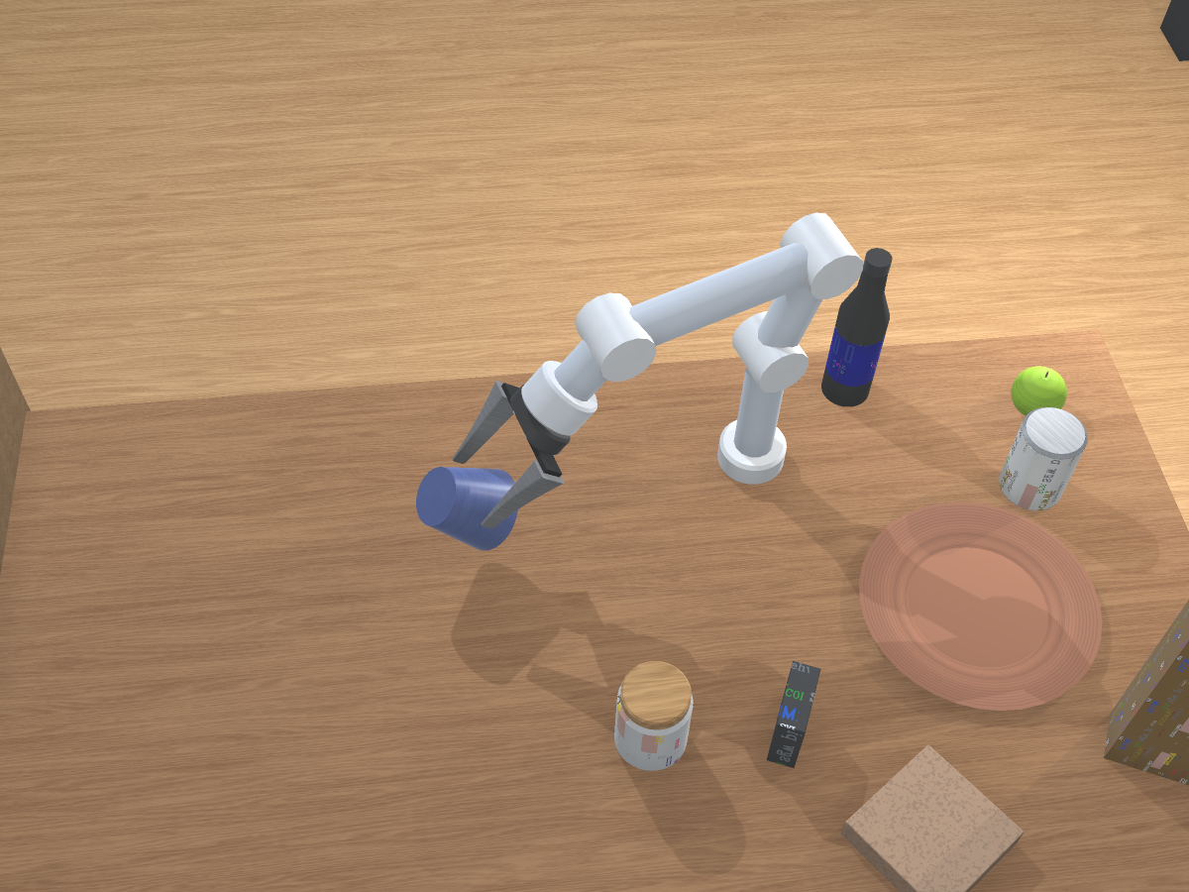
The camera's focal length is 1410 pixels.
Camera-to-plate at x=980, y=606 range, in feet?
5.2

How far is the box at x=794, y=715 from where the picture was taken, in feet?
4.6

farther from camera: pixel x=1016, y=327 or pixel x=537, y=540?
pixel x=1016, y=327

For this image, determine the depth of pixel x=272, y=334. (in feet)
8.8

